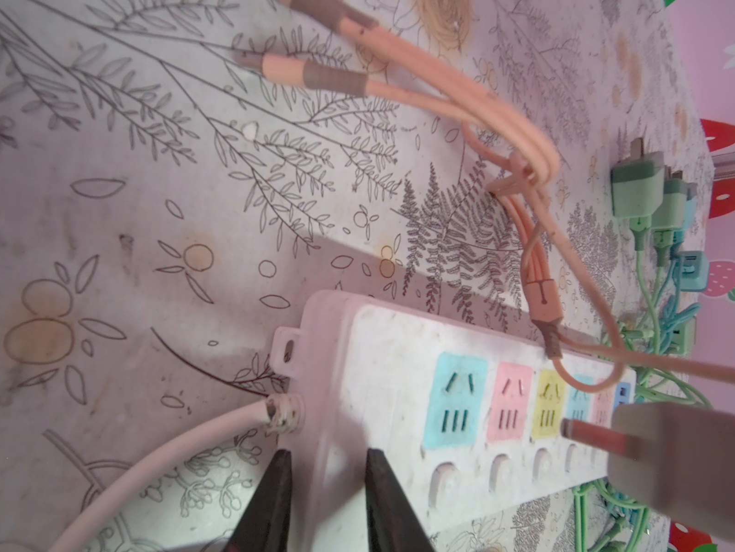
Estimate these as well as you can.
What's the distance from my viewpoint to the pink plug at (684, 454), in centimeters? Approximately 8.3 centimeters
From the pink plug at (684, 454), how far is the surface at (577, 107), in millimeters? Approximately 252 millimeters
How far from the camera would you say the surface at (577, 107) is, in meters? Approximately 0.261 meters
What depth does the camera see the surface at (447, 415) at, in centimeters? Approximately 12.0 centimeters
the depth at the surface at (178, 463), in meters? Approximately 0.085 meters
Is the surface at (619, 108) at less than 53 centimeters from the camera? Yes
